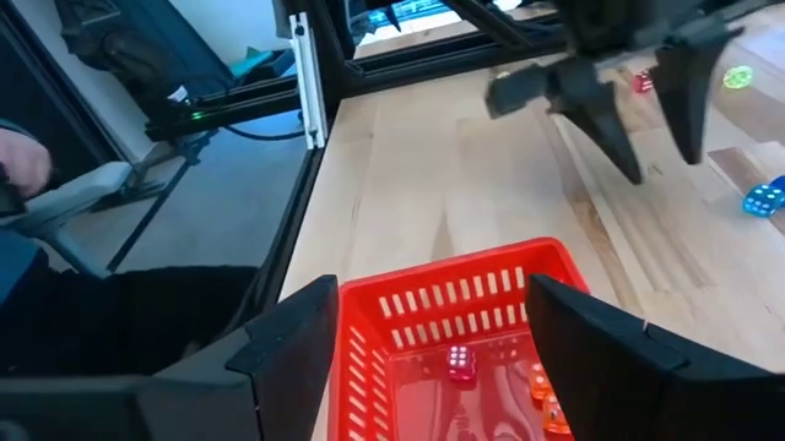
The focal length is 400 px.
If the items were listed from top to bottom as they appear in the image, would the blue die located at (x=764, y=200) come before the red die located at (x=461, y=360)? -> yes
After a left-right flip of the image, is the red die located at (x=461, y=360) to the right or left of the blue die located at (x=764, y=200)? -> right
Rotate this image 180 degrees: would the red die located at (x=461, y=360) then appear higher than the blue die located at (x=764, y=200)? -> yes
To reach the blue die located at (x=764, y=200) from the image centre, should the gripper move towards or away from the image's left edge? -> away from
